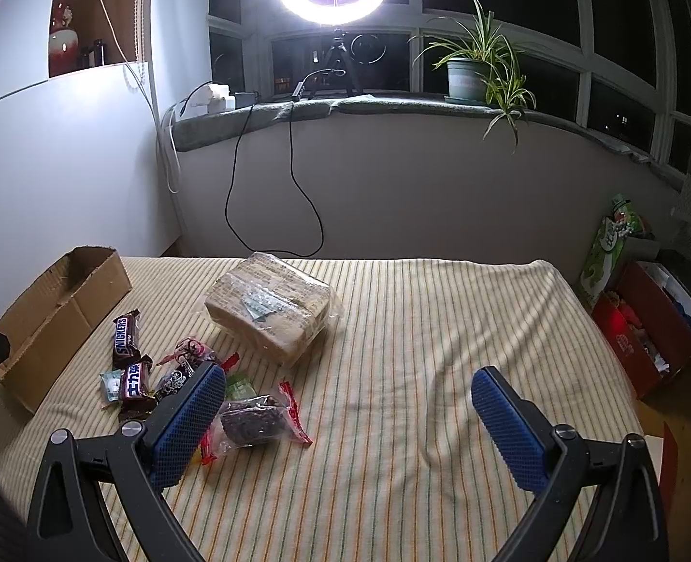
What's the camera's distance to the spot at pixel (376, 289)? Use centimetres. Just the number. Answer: 33.3
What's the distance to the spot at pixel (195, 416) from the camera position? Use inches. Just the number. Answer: 3.1
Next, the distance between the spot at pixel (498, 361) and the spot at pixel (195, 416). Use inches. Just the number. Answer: 9.8
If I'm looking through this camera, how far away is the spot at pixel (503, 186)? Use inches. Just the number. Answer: 22.7
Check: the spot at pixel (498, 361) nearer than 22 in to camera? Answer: Yes
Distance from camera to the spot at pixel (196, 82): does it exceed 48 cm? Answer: Yes
